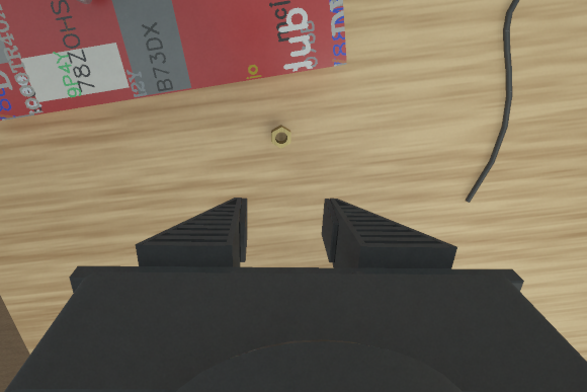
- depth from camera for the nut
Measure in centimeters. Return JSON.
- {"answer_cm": 23.8}
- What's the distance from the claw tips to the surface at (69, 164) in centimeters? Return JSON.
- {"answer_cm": 17.5}
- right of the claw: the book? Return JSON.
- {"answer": false}
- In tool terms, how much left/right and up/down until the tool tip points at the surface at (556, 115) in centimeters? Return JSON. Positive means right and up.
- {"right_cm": 19.0, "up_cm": 1.8}
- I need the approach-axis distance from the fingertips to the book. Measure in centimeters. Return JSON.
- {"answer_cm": 7.2}
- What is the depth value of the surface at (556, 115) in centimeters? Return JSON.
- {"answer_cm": 24.0}
